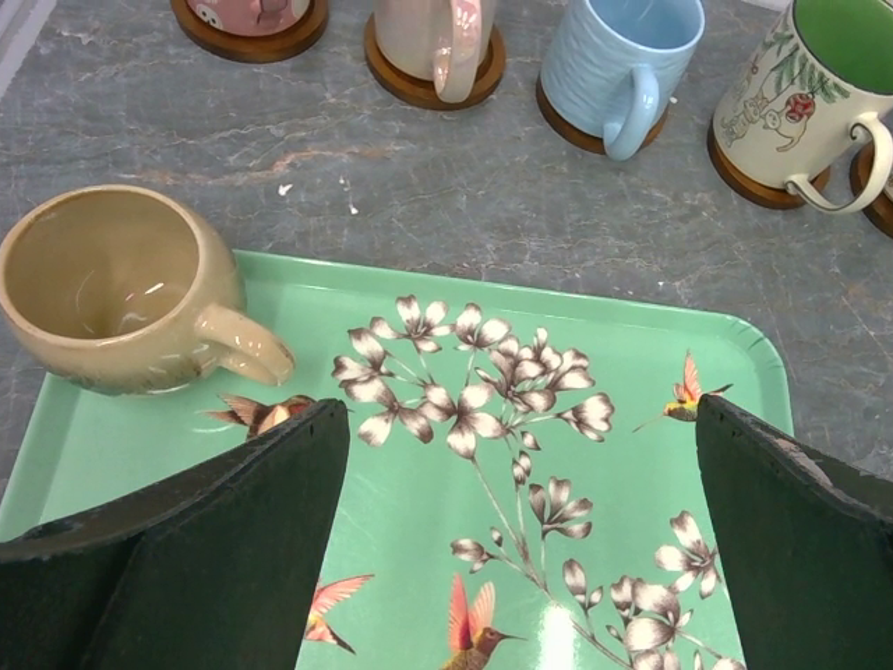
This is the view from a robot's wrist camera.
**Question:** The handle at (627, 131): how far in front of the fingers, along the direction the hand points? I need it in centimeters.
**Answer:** That'd be 28.4 cm.

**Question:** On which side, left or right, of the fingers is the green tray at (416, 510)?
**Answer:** My answer: left.

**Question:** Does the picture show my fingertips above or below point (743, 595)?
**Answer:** In the picture, the fingertips are above point (743, 595).

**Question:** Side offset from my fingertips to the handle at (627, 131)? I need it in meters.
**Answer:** I'd say 0.071 m to the right.

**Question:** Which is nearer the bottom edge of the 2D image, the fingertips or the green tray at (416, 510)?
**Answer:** The green tray at (416, 510) is nearer the bottom of the 2D image than the fingertips.

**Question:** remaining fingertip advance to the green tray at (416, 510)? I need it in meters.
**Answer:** I'd say 0.064 m.

